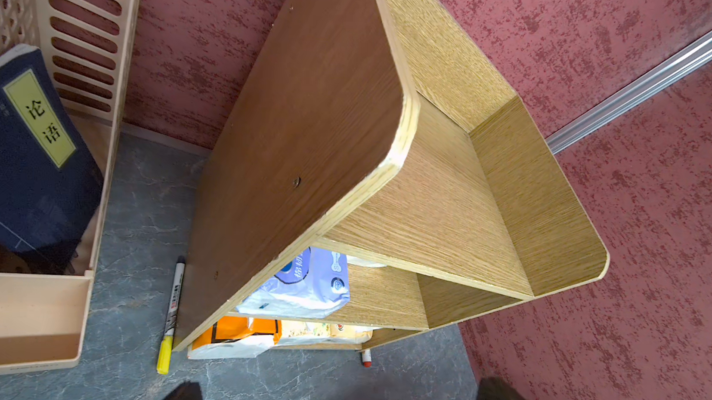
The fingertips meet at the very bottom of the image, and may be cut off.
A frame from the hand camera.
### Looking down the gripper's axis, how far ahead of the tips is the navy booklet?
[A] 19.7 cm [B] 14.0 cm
A

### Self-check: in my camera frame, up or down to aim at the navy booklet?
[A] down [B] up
B

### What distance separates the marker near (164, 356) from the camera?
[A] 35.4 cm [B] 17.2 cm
A

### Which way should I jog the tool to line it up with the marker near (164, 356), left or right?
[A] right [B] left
B

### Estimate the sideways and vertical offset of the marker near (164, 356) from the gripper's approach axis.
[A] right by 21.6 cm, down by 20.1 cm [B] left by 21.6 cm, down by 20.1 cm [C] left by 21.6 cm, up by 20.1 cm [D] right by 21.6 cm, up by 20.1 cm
B

